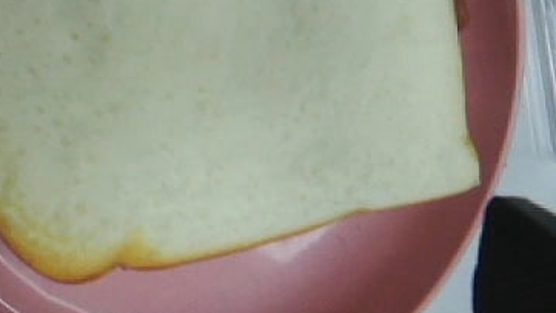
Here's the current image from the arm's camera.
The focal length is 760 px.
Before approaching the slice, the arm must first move 0.01 metres right and 0.00 metres up.
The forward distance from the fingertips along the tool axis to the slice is 0.09 metres.
